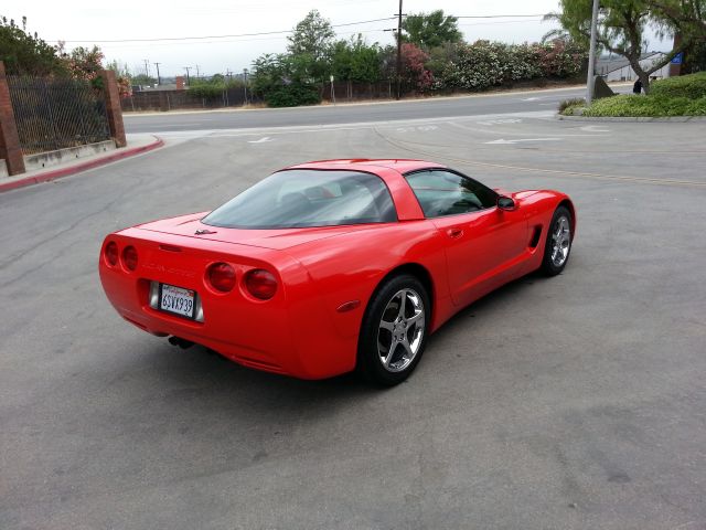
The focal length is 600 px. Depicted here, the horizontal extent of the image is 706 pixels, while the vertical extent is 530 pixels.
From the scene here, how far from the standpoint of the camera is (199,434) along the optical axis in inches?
130

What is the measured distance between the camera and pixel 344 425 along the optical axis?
3.34m

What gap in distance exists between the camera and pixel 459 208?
4.52 meters

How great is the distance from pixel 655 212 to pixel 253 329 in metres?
6.80

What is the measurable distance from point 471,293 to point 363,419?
59.3 inches

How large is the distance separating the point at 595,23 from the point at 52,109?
67.7 feet

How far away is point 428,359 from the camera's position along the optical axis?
4.13 m

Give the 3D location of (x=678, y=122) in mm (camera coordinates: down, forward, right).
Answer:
(-4930, 20703, 11249)

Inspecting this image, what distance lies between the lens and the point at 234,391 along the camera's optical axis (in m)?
3.77

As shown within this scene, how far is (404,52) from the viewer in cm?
5169

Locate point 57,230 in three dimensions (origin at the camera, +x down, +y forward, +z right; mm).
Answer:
(-510, 8805, -4331)

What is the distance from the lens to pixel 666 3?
76.3 ft

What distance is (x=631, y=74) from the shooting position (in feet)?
194

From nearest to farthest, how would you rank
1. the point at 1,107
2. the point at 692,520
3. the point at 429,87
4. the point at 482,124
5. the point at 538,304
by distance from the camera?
the point at 692,520 → the point at 538,304 → the point at 1,107 → the point at 482,124 → the point at 429,87

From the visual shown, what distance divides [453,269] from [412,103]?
4219 cm

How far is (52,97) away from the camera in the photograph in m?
17.0

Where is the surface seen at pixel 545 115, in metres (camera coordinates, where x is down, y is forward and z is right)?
(-6.92, 27.78, 8.91)

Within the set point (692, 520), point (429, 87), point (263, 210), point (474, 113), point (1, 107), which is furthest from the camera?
point (429, 87)

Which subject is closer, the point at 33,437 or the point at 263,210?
the point at 33,437

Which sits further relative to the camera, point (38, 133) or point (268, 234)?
point (38, 133)

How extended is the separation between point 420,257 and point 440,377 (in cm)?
78

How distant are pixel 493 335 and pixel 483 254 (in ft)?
1.99

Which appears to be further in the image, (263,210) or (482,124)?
(482,124)
